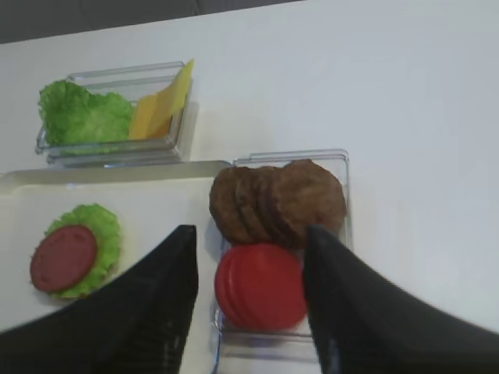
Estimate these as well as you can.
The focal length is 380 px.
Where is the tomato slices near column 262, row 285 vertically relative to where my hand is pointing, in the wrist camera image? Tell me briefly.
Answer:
Target offset 16 centimetres down.
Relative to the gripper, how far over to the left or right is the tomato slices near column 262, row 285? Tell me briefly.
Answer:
1 centimetre to the right, roughly.
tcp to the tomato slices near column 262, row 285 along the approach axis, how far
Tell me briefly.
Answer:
Something like 19 centimetres.
